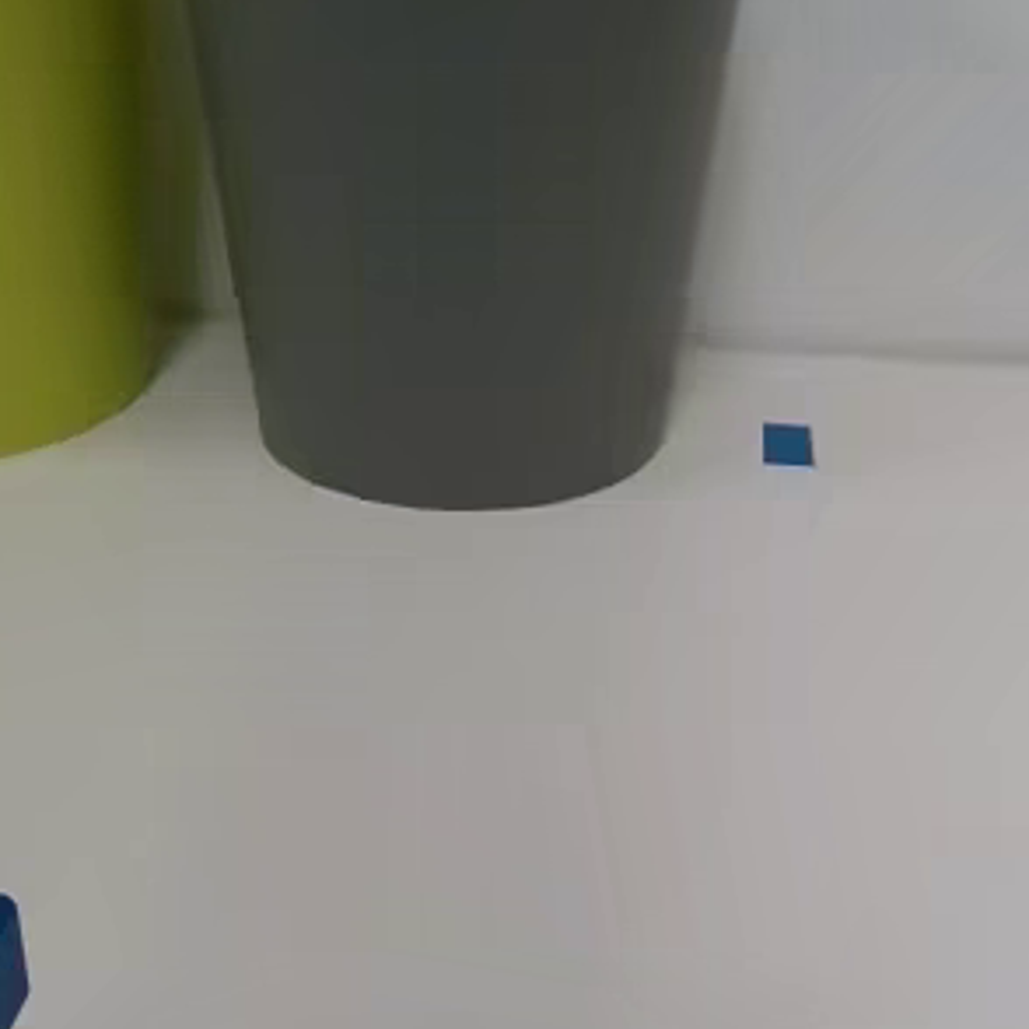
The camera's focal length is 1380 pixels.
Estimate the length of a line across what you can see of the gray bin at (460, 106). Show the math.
Actual size: about 16.3 cm
Edges: (213, 132), (710, 140)
Apparent size = sqrt((710 - 213)^2 + (140 - 132)^2) = 497 px
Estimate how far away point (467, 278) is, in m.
0.433
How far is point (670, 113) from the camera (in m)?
0.434
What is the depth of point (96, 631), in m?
0.403
